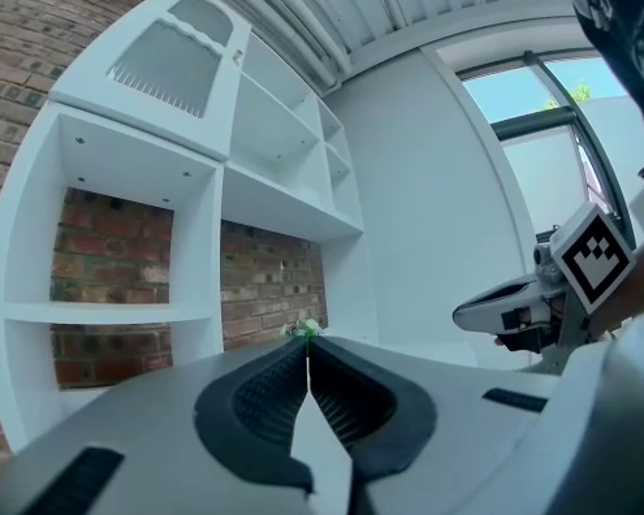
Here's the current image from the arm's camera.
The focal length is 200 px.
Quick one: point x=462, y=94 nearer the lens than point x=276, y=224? no
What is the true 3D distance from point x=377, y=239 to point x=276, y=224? 65.9 centimeters
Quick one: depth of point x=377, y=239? 110.5 centimeters
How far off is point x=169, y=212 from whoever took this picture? 46.0 centimeters
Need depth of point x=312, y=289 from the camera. 101.9 centimeters
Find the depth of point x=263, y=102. 46.4 centimeters
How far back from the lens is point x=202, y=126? 24.9 centimeters
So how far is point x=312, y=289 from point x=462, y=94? 153.9 centimeters
